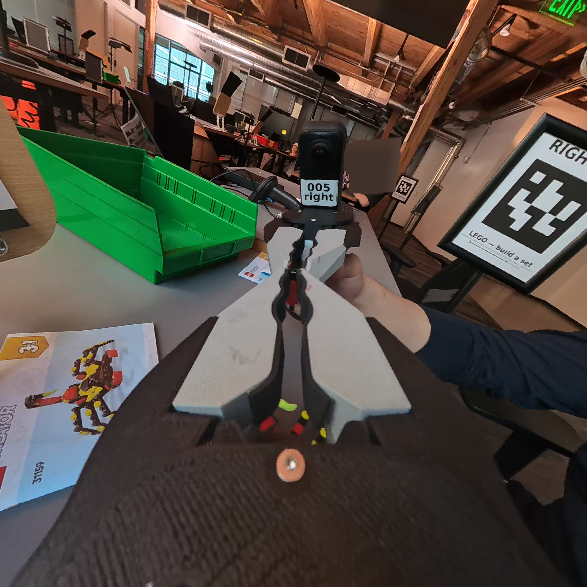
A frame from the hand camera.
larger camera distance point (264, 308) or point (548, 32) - Point (548, 32).
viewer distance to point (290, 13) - 484 cm.
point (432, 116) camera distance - 300 cm.
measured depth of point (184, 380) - 7 cm.
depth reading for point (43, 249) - 30 cm.
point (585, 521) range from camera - 28 cm.
